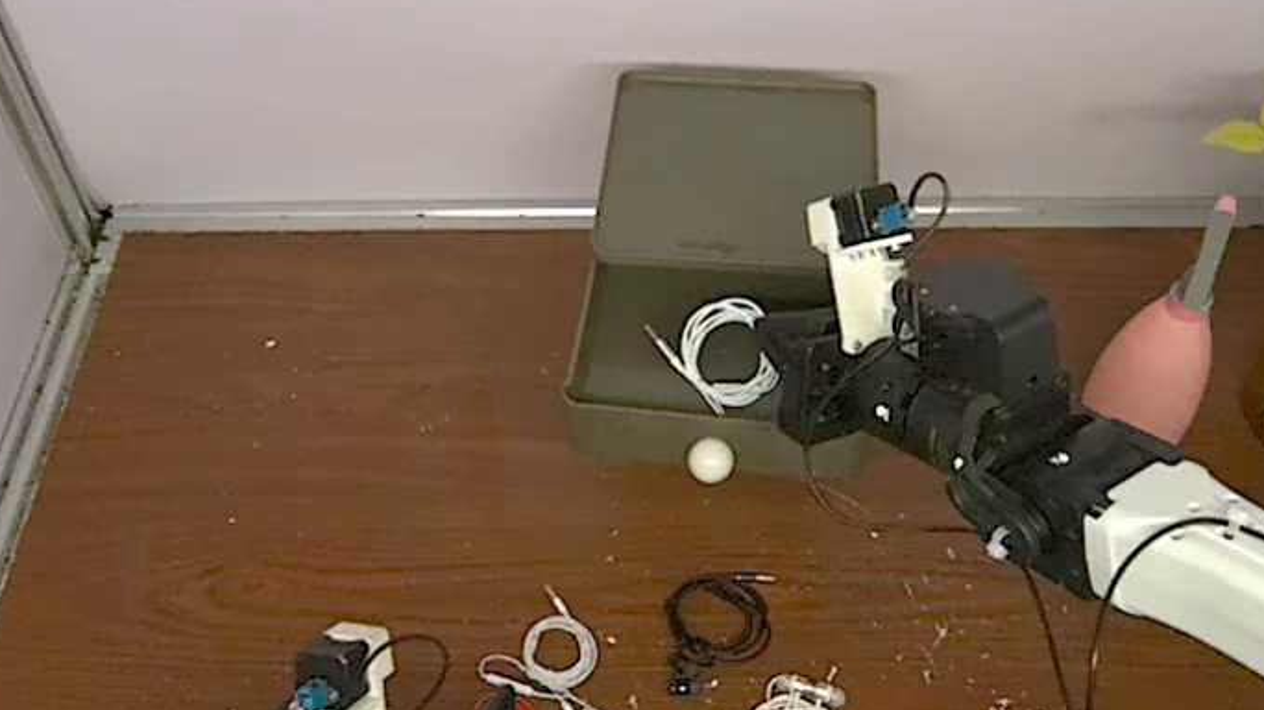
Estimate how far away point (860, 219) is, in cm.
74.4
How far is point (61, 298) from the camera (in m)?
1.26
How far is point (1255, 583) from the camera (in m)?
0.55
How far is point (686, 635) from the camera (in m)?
0.96
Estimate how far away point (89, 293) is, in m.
1.22
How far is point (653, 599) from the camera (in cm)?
99.1
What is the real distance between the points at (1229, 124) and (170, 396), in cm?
85.4
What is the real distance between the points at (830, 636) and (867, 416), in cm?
28.6
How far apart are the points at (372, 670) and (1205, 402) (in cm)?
69.0
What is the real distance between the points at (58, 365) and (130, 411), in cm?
11.4
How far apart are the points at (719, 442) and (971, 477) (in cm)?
22.7
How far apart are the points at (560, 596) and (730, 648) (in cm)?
13.0
